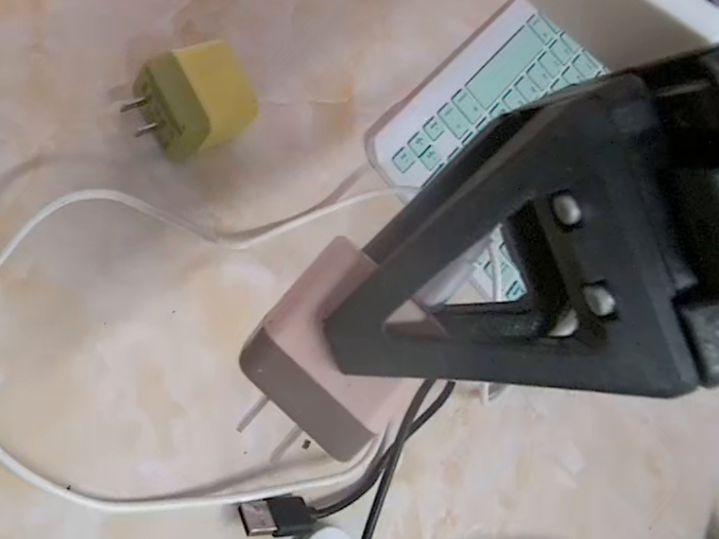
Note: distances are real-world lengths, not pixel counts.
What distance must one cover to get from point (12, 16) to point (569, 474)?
1.123 feet

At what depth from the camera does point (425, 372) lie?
0.194m

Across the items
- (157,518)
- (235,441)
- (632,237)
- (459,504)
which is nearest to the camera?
(632,237)

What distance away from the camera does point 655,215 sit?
6.99 inches

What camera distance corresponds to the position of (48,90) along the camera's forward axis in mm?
297

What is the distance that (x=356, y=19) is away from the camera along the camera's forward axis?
0.427 meters

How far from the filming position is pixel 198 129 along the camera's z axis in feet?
1.007

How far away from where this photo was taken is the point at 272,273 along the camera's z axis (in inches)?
13.16

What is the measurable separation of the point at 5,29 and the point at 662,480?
397 millimetres

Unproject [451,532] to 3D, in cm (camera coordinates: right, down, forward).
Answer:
(3.7, 11.0, 34.4)

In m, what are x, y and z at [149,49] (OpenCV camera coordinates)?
(-0.104, -0.102, 0.336)

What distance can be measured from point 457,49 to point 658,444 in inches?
9.38

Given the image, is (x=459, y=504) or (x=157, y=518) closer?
(x=157, y=518)

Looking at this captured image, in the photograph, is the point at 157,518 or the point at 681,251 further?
the point at 157,518

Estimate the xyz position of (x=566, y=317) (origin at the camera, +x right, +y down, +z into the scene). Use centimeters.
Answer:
(5.2, 1.2, 21.4)

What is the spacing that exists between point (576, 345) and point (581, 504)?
0.231 meters

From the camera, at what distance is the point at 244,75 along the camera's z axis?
0.332 m

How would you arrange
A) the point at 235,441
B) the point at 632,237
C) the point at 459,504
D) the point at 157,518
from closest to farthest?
the point at 632,237 → the point at 157,518 → the point at 235,441 → the point at 459,504

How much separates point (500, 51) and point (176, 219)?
26.2 centimetres

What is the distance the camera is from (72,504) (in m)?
0.249

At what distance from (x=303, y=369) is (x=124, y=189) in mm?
150

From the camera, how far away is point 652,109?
0.567 ft
